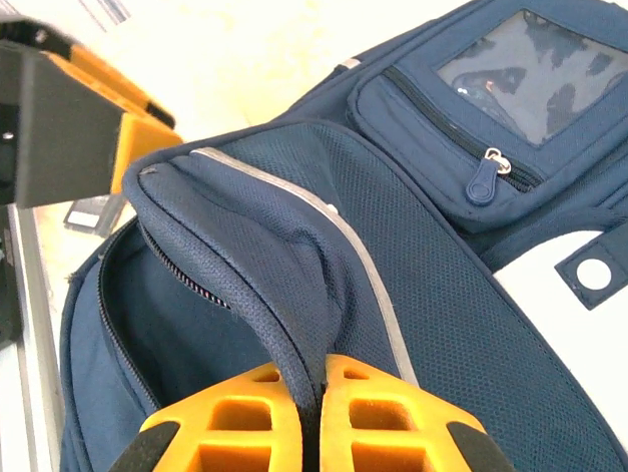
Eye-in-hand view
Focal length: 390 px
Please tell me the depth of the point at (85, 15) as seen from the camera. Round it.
54cm.
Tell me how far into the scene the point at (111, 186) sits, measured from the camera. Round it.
18cm.
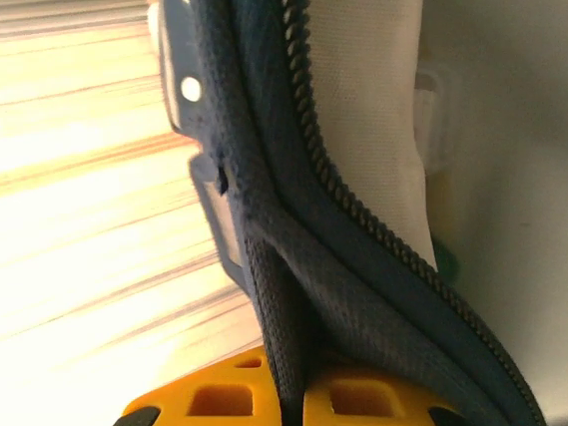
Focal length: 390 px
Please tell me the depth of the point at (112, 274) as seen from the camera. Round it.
67cm.
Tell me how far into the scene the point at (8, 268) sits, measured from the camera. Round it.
61cm.
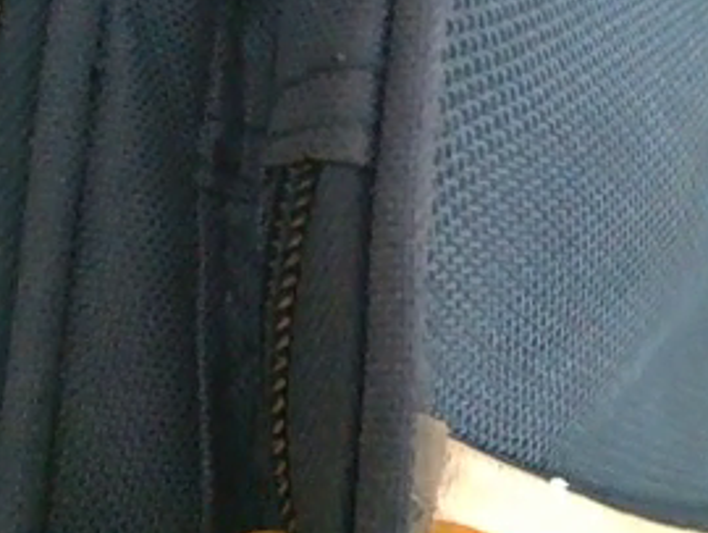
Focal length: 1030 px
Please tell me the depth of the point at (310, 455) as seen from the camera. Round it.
8cm.
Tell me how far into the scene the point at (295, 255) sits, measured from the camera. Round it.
8cm.
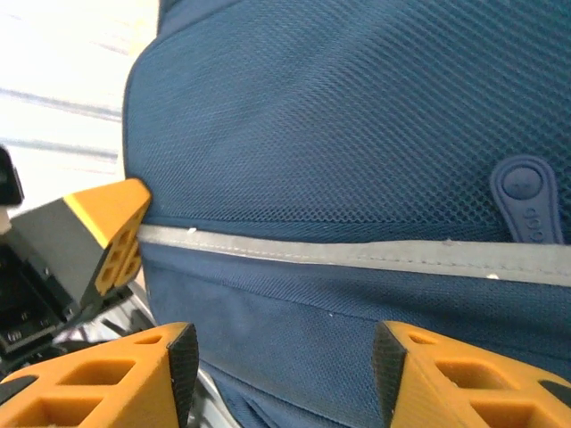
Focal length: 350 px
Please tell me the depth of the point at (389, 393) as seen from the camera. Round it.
8cm.
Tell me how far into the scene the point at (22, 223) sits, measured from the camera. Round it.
18cm.
